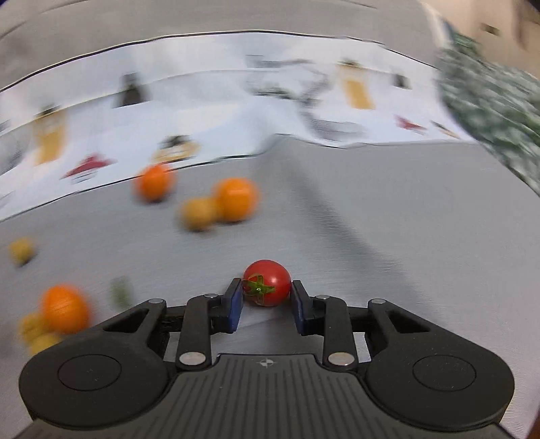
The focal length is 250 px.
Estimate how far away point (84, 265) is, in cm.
17.1
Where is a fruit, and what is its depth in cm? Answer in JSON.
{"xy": [237, 196], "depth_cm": 21.1}
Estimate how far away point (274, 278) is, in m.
0.13
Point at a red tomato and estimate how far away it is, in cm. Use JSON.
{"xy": [267, 281], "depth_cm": 13.3}
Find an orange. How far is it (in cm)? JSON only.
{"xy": [154, 183], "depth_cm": 22.3}
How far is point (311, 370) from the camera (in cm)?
5.3
